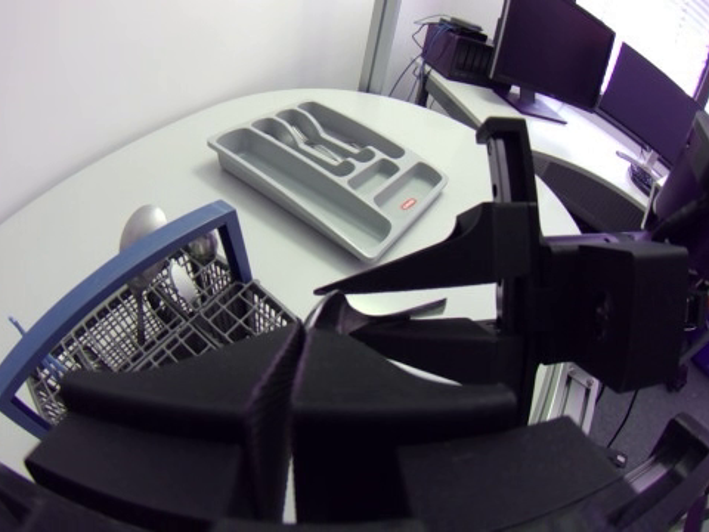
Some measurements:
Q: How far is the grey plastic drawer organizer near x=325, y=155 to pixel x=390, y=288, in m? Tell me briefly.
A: Around 0.512 m.
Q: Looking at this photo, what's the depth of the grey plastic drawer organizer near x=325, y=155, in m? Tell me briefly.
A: Roughly 0.593 m from the viewpoint.
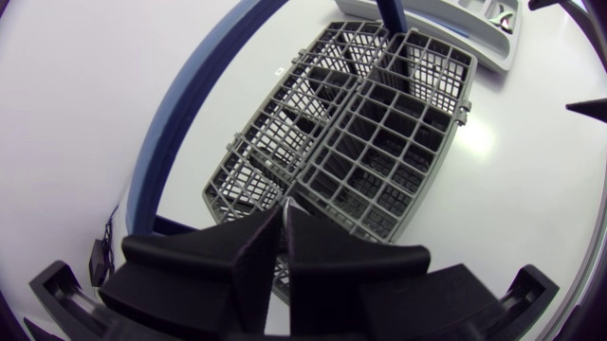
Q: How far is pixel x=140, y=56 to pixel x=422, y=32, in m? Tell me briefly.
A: Around 0.615 m.
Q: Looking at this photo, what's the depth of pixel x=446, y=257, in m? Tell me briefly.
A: Roughly 0.162 m from the viewpoint.
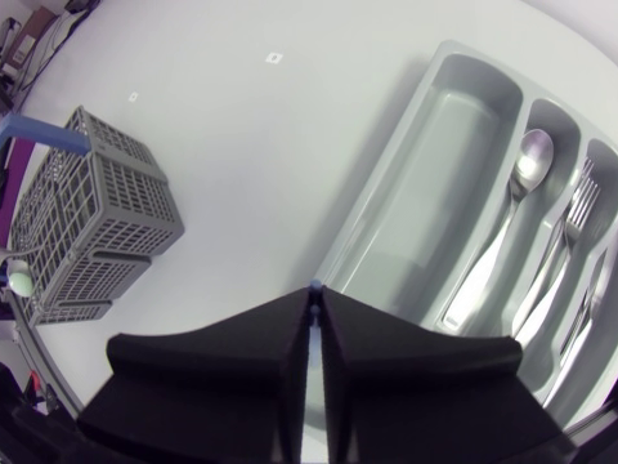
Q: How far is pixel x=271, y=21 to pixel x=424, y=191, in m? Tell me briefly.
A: Around 0.291 m.
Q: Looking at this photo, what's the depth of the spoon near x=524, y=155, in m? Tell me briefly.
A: Roughly 0.198 m from the viewpoint.
